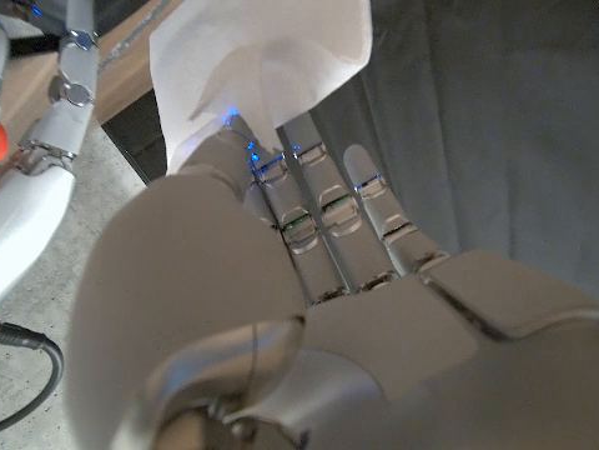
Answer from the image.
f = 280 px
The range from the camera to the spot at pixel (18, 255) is 0.168 metres.
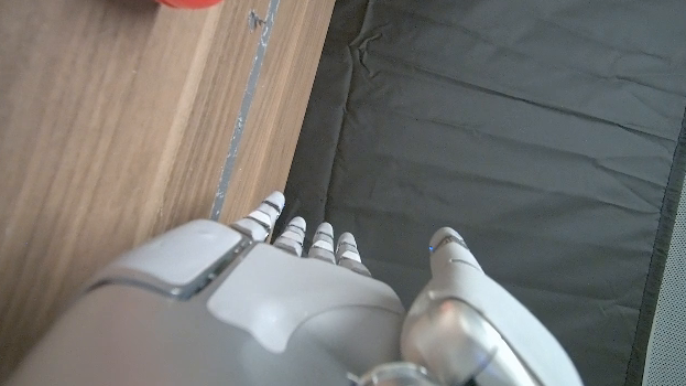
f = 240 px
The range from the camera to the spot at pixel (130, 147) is 0.125 metres.
